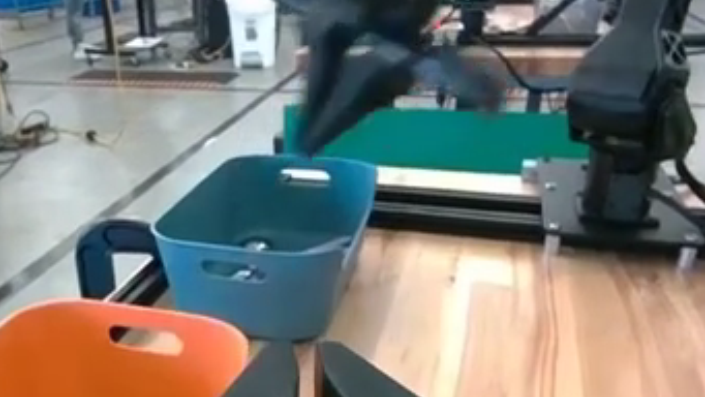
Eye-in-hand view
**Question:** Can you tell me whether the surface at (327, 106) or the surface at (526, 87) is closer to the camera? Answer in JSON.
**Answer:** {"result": "surface at (327, 106)"}

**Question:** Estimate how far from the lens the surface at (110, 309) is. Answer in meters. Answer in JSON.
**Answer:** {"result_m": 0.37}

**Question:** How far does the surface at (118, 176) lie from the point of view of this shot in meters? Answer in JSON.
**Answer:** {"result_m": 3.28}

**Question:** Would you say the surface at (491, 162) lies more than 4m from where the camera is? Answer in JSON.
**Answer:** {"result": false}

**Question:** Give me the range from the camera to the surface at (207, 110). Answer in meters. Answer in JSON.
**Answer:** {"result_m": 4.44}

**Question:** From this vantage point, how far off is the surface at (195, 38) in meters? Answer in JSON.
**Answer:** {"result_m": 5.71}

